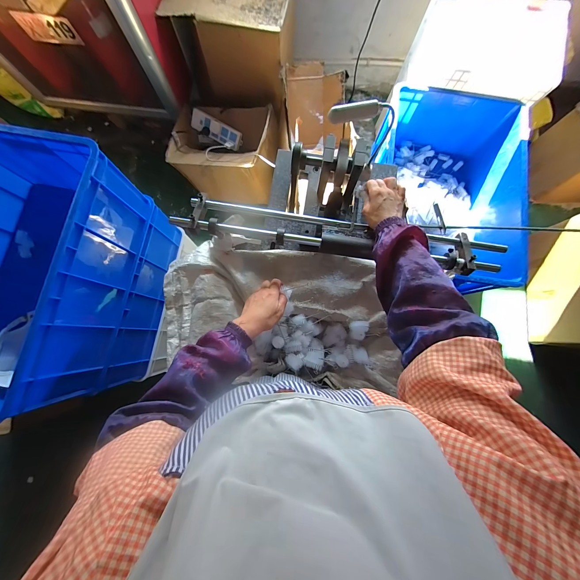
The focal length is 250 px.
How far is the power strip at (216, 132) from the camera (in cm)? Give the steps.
Opposite edges: (191, 116), (241, 144)
Physical size ≈ 25.6 cm
Size in pixels = √((241 - 191)² + (144 - 116)²) = 57 px
Depth = focal length × physical size / size in pixels = 250 × 25.6 / 57 = 112.3 cm
